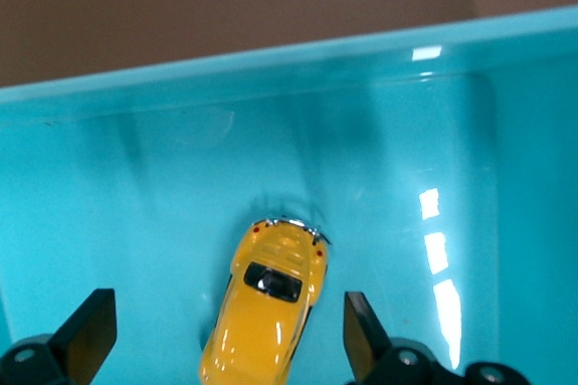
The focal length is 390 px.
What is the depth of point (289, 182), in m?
0.201
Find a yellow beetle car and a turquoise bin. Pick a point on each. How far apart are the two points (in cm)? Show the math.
Yellow beetle car: at (279, 262), depth ≈ 18.2 cm
Turquoise bin: at (422, 144), depth ≈ 18.3 cm
Gap in the image plane ≈ 8.7 cm
Depth gap = 18.3 - 18.2 = 0.1 cm
Total distance = sqrt(gap in the image plane^2 + depth gap^2) = sqrt(8.7^2 + 0.1^2) = 8.7 cm
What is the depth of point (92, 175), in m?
0.225
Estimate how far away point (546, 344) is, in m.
0.146
